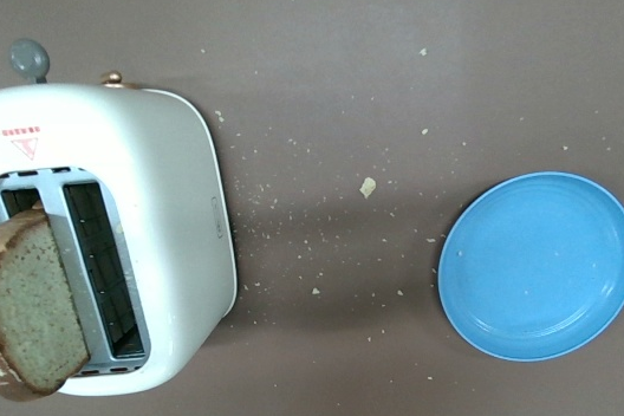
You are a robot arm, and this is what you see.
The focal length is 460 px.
- Is it the slice or the plate that's closer to the camera?
[a] the slice
[b] the plate
- [a]
